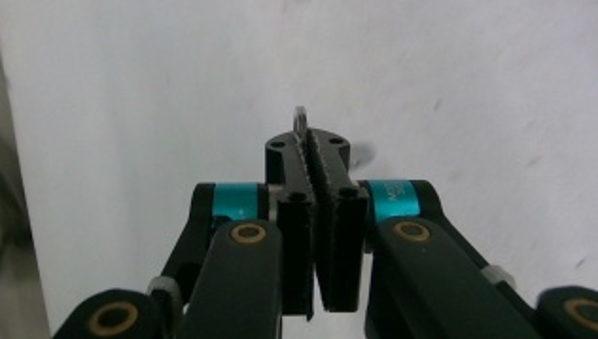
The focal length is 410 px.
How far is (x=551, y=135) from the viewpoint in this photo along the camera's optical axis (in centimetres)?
18.2

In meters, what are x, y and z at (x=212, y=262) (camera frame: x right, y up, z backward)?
(-0.014, -0.014, -0.064)

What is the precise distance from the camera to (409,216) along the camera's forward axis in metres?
0.08

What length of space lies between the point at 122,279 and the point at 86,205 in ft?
0.13

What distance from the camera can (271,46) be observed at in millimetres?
198

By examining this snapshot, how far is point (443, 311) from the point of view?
5.6 centimetres

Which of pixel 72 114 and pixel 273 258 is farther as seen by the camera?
pixel 72 114

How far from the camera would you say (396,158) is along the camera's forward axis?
0.608 feet

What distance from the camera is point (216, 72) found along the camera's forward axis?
19.8 centimetres

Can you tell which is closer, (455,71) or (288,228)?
(288,228)

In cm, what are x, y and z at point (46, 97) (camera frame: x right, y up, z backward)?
(-13.3, 3.8, -20.3)

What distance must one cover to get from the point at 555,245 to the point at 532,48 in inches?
3.34

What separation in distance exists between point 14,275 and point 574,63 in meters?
0.42

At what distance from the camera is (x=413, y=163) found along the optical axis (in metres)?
0.18

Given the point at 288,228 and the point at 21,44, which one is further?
the point at 21,44

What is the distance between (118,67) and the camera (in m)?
0.20

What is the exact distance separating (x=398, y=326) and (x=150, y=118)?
0.535ft
